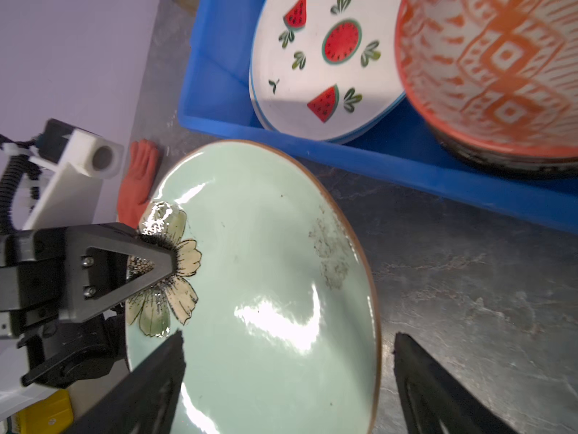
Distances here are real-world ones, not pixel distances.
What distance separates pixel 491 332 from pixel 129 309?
0.288m

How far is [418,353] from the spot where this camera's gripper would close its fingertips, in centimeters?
4.6

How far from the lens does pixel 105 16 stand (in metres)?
0.481

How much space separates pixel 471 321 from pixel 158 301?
24.9 centimetres

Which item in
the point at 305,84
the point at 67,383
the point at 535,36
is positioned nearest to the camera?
the point at 535,36

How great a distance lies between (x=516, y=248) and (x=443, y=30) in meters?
0.152

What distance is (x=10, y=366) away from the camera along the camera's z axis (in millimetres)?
290

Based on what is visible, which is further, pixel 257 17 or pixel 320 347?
pixel 257 17

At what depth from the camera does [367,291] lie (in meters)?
0.107

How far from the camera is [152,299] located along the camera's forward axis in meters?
0.203

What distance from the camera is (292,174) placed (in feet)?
0.426

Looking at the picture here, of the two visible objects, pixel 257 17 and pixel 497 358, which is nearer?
pixel 497 358

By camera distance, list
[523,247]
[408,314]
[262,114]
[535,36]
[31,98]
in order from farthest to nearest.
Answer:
1. [31,98]
2. [262,114]
3. [408,314]
4. [523,247]
5. [535,36]

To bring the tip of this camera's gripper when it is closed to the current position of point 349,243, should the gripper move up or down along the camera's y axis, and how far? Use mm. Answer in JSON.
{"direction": "up", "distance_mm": 36}

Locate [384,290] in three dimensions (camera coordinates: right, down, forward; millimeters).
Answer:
(89, 63, 229)

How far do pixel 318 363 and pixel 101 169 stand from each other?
225 mm

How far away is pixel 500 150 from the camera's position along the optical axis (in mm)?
89

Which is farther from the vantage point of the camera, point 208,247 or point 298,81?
point 298,81

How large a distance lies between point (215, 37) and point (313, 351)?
293mm

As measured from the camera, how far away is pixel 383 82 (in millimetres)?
206

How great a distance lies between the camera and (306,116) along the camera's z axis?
0.253 m

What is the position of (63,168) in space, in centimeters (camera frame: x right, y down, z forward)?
(-18.1, -3.7, 19.4)

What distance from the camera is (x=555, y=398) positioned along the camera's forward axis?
0.165 meters

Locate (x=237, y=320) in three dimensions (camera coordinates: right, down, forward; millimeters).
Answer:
(-37, 69, 178)

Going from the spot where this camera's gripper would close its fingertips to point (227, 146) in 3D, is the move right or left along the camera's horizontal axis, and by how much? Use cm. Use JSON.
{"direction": "left", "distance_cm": 3.6}

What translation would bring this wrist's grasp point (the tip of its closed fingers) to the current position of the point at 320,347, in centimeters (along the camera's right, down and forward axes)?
(1.9, 2.0, 4.1)

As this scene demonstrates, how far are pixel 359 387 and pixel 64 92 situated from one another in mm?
675
